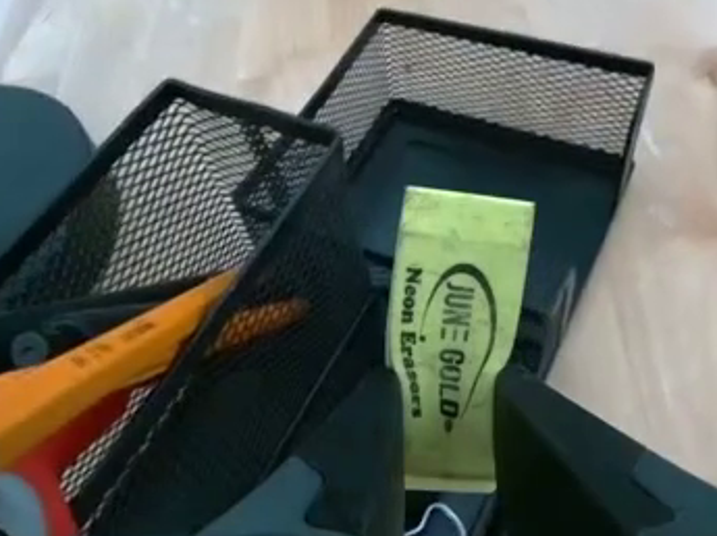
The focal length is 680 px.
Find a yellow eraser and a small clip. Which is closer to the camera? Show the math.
Yellow eraser: at (458, 325), depth ≈ 10.0 cm
Small clip: at (422, 534), depth ≈ 18.9 cm
Comparison: 10.0 < 18.9
Closer to the camera: yellow eraser
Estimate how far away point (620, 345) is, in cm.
21.8
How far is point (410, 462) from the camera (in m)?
0.10
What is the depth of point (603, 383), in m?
0.21
